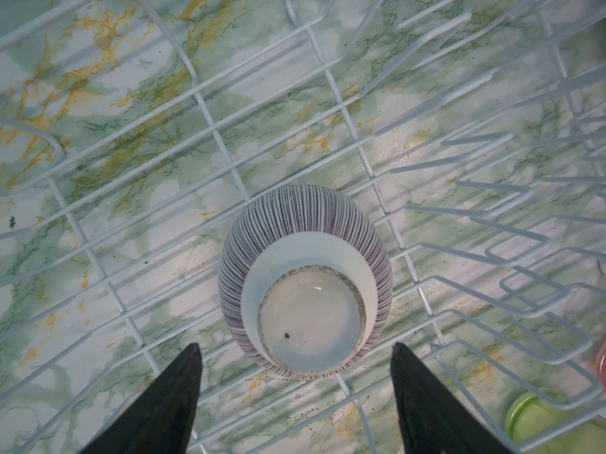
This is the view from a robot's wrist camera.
From the lens, the bowl near 305,283 is about 0.115 m away.
The vector from the bowl near 305,283 to the point at 60,333 has a length of 0.214 m.
Measured from the camera, the point at 485,116 is 0.195 m away.
In camera coordinates, the point at 249,154 has a depth of 0.174 m.
The picture puts the point at 283,15 at a depth of 0.174 m.
Looking through the camera, the point at 252,280 is about 0.123 m away.
The distance of the point at 61,95 from the point at 35,328 is about 0.166 m.
Looking through the camera, the point at 61,95 is about 0.172 m away.
